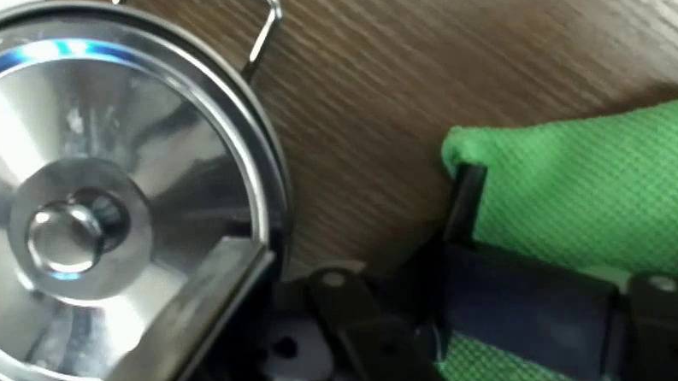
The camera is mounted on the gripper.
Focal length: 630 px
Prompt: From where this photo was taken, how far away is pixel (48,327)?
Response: Looks like 15.3 centimeters.

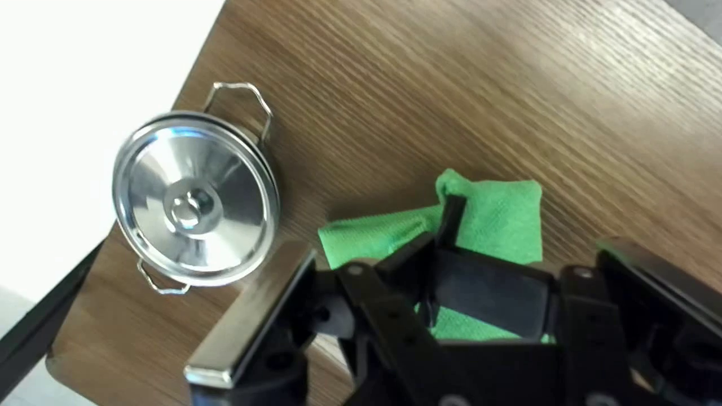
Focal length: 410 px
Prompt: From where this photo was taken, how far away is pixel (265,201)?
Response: Looks like 23.2 centimeters.

